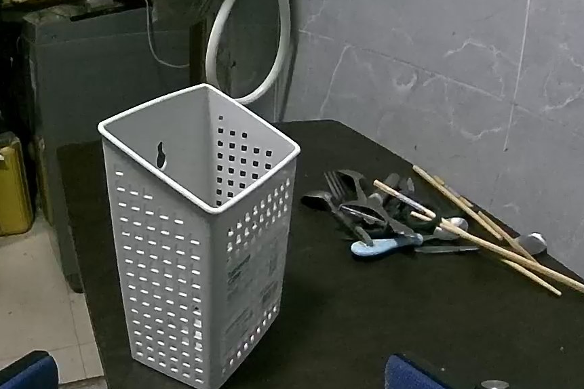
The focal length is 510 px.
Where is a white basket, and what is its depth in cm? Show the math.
Position in the image: (199, 174)
Endpoints: (191, 87), (231, 373)
Size in the image = sqrt((231 - 191)**2 + (373 - 87)**2) = 289 px
True size ~ 20.0 cm
Distance from the camera = focal length * true size / size in the image = 510 * 20.0 / 289 = 35.3 cm
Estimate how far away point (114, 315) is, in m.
0.402
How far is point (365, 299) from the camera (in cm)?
42.6
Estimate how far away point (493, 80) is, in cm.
53.2
